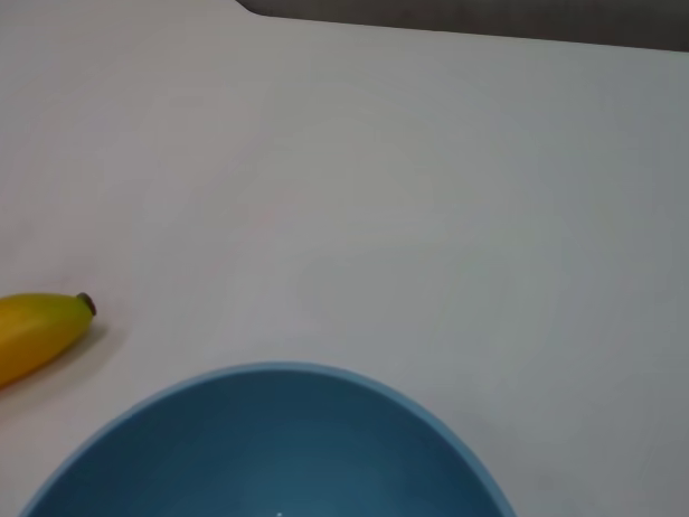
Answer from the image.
Q: how far is it point (x=606, y=151) to point (x=593, y=71)
Answer in centimetres. Number only.
A: 7.7
Q: Estimate depth: point (x=412, y=142). Answer in centimetres. Number only.
A: 40.8
Q: Tell me the distance between the camera and the bowl at (x=270, y=460). Answer in centimetres. Number only.
A: 25.4
Q: Point (x=606, y=151) is how far from the camera? Answer in centimetres. Number only.
A: 37.2
Q: If you stretched a string from the bowl at (x=270, y=460) straight to point (x=88, y=215), how long would it be? Answer in centimetres. Number only.
A: 22.9
